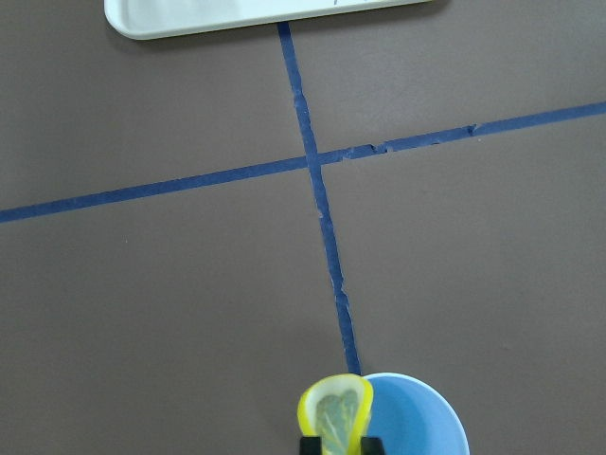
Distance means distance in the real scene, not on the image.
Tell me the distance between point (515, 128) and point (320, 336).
Roughly 22.4 cm.

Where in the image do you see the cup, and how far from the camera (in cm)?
(417, 422), 28.2 cm

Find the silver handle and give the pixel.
I don't see a silver handle.

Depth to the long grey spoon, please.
There isn't a long grey spoon in this view.

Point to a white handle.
I don't see a white handle.

